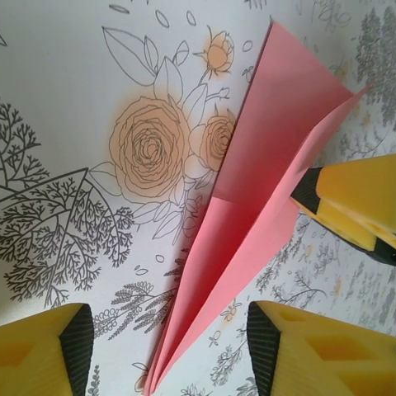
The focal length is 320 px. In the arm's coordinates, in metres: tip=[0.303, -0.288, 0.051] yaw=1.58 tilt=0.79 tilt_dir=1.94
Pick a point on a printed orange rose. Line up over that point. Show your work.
Printed orange rose: at (149, 149)
Where the gripper would land: (102, 278)
Gap right in the image ≈ 0.022 m
Gap up in the image ≈ 0.047 m
Image right, in the arm's axes = (cos(yaw), sin(yaw)) = (cos(1.58), sin(1.58)) = (-0.009, 1.000)
Image up, in the arm's axes = (-sin(yaw), cos(yaw)) = (-1.000, -0.009)
Move = gap right * image right + gap up * image up = 0.022 * (-0.009, 1.000) + 0.047 * (-1.000, -0.009) = (-0.047, 0.022) m
Target = tip + move = (0.303, -0.288) + (-0.047, 0.022) = (0.256, -0.266) m
Length of the move = sqrt((-0.047)^2 + 0.022^2) = 0.052 m
Already lined up (within 0.02 m)? 0.052 >= 0.02, so no
